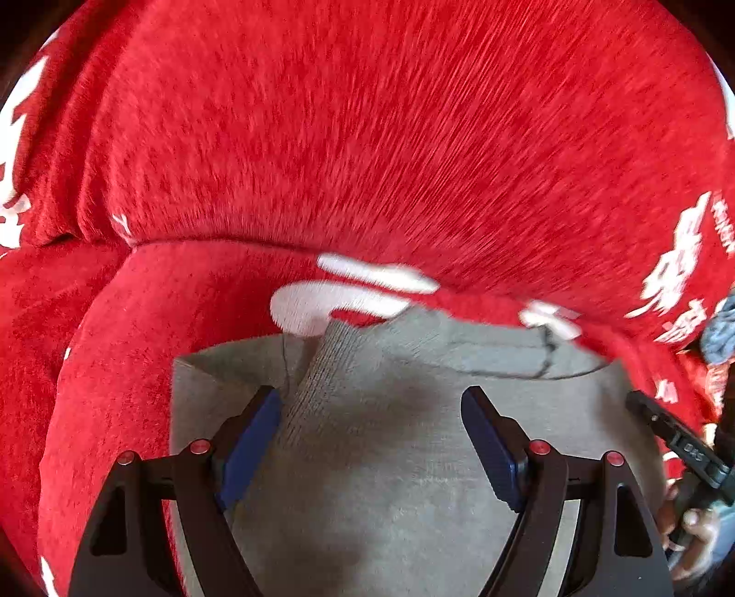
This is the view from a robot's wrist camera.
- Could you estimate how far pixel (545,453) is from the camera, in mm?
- 65 mm
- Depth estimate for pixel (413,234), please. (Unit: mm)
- 173 mm
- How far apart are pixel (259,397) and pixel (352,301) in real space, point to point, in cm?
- 11.5 cm
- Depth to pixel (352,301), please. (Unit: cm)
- 20.2 cm
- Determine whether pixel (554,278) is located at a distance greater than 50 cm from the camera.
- Nope
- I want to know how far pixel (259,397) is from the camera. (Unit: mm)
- 99 mm
